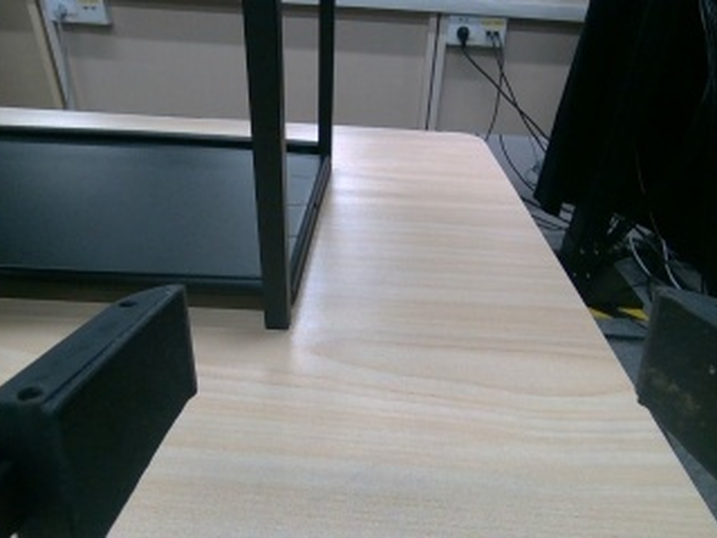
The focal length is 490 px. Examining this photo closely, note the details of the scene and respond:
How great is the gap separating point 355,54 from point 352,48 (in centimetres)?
1.8

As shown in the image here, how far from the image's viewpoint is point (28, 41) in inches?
49.96

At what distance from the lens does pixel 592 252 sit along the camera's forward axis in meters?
1.204

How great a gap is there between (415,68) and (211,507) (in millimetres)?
1433

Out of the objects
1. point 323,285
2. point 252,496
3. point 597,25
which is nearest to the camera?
point 252,496

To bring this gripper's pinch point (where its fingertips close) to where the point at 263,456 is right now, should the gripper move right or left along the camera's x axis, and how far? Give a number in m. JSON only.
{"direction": "left", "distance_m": 0.036}

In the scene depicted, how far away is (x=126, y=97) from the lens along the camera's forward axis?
1.351m

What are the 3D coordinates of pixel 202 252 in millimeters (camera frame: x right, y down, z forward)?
(-62, -7, 197)

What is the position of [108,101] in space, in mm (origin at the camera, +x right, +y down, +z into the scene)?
(-688, -461, 1359)

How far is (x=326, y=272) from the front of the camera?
0.650ft

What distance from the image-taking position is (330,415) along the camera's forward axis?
13.5 centimetres

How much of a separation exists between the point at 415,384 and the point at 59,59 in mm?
1511

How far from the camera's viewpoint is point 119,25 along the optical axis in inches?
49.40

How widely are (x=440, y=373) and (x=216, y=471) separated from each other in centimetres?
7.0

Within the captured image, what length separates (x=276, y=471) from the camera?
119 millimetres

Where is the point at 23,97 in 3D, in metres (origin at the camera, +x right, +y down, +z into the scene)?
(-0.910, -0.466, 1.342)

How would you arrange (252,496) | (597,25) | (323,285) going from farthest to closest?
(597,25)
(323,285)
(252,496)

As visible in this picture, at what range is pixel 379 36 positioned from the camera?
1.344 meters

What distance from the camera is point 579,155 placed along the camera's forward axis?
1.181 metres

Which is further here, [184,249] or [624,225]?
[624,225]

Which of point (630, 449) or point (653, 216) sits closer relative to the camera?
point (630, 449)

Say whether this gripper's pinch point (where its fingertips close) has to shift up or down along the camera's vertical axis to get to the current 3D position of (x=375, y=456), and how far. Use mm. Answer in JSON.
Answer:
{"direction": "down", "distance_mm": 39}

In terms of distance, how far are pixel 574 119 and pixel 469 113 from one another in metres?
0.367

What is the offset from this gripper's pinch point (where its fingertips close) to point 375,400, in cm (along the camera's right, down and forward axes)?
(-0.7, 2.9, 2.8)

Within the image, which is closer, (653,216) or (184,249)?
(184,249)

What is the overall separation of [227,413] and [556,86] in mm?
1521

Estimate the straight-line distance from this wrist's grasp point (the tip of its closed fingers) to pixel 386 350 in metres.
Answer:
0.050
